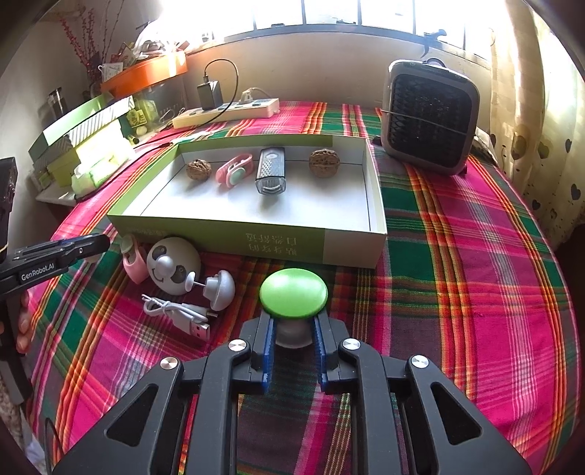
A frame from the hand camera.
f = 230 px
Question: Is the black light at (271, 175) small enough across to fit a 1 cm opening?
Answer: no

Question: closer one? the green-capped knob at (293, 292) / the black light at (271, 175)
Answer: green-capped knob

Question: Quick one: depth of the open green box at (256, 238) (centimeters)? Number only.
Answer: 14.4

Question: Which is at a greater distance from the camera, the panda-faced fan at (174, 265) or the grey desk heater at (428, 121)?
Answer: grey desk heater

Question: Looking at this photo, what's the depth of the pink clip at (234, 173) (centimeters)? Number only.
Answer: 21.8

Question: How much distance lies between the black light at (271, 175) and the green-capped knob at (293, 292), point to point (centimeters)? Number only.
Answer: 12.1

